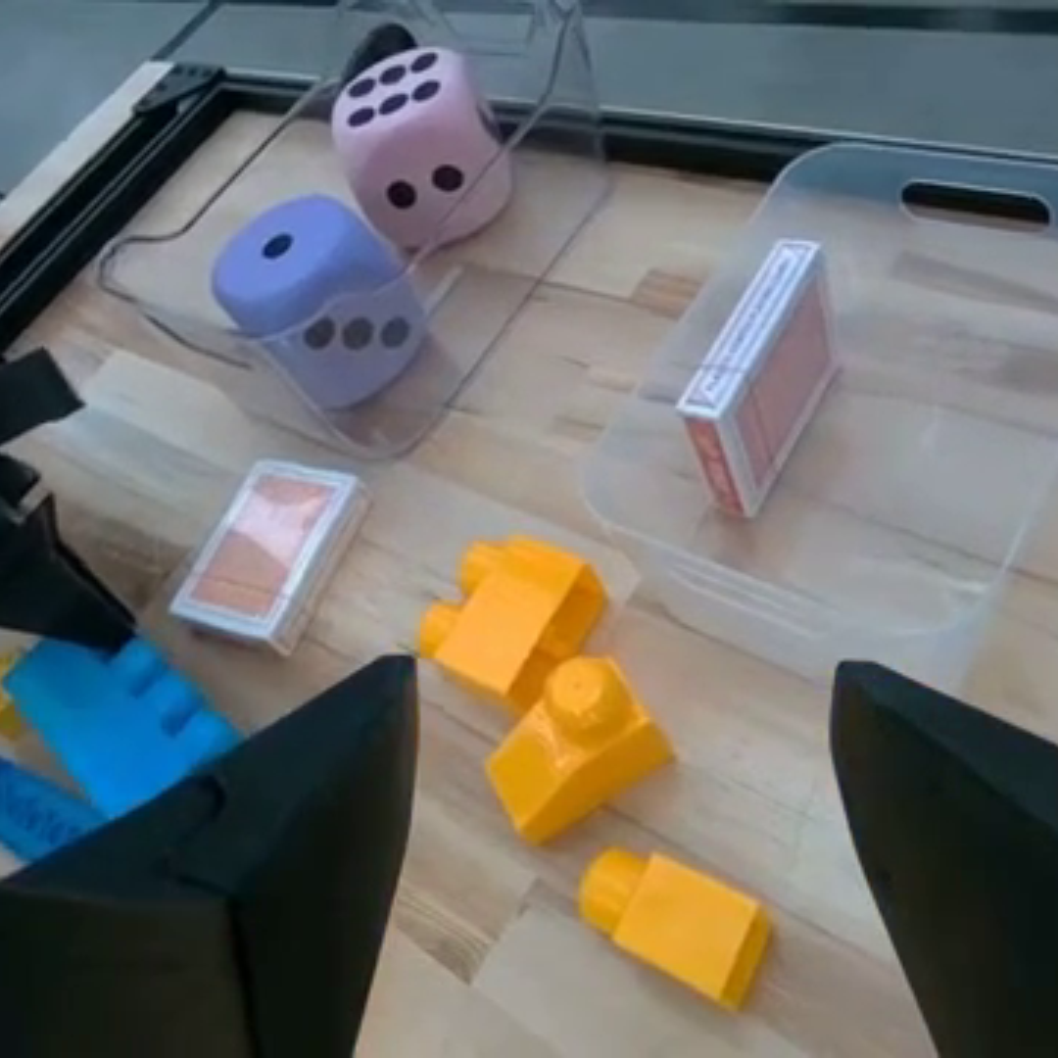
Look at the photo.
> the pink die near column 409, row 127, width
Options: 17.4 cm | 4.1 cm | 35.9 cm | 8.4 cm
8.4 cm
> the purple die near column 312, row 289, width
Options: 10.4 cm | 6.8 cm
10.4 cm
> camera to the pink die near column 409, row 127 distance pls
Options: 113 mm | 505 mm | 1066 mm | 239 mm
505 mm
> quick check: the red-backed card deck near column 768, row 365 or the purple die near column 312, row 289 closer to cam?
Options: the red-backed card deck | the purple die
the red-backed card deck
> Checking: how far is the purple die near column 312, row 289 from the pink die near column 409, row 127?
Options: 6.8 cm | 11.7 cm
11.7 cm
